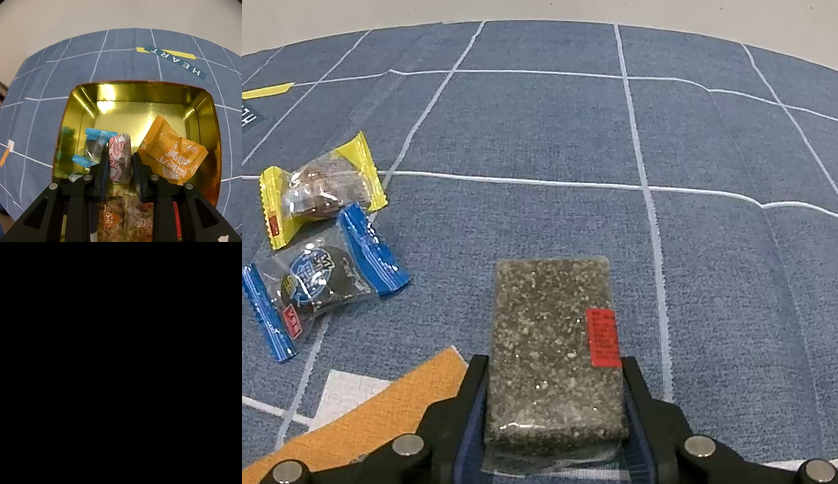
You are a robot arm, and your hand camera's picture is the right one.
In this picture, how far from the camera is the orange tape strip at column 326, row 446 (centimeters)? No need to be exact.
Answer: 11
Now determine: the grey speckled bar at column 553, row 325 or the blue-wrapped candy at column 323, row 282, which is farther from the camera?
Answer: blue-wrapped candy
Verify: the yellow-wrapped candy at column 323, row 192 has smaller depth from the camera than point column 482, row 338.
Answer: no
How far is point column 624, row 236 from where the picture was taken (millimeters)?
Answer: 167
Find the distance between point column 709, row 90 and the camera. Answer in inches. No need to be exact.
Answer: 10
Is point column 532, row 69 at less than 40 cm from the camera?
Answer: yes
